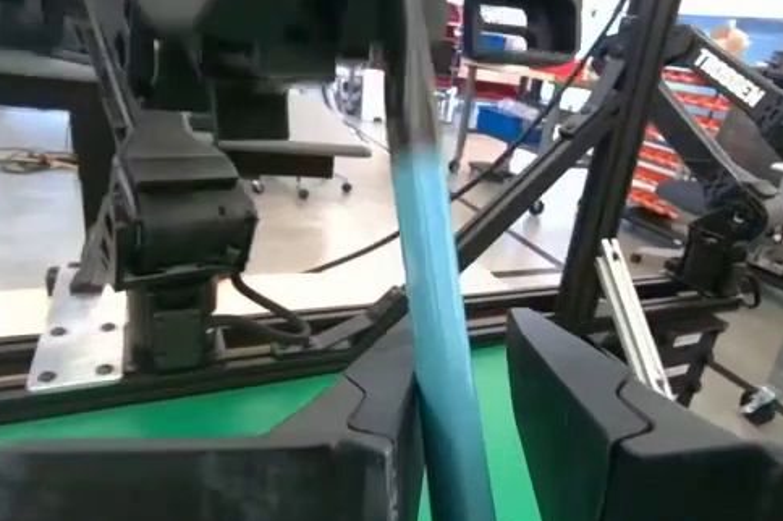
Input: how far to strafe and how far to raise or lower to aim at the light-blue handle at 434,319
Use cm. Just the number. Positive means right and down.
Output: (-0.9, -1.8)
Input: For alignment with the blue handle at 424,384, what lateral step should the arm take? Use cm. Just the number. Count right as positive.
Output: -1.1
